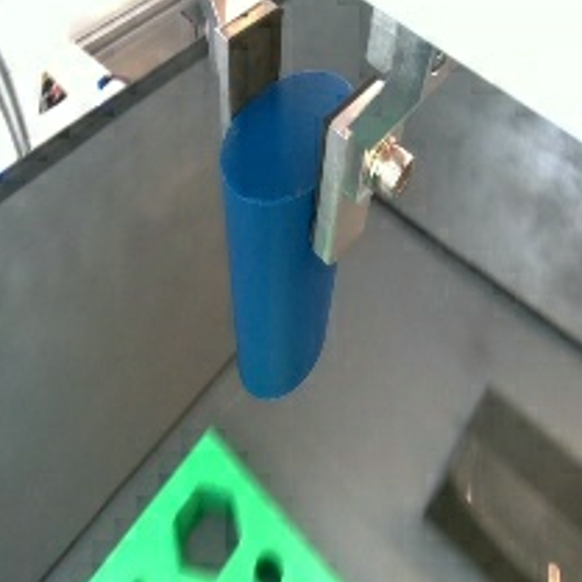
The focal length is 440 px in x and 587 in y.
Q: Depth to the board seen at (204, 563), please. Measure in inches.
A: 14.3 in.
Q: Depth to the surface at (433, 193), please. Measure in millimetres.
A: 541 mm.
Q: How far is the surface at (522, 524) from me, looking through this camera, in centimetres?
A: 38.8 cm.
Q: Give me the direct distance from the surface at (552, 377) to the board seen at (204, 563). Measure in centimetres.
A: 37.1 cm.
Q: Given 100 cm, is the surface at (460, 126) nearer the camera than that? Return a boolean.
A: True
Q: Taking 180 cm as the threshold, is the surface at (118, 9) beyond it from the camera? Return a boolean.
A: False
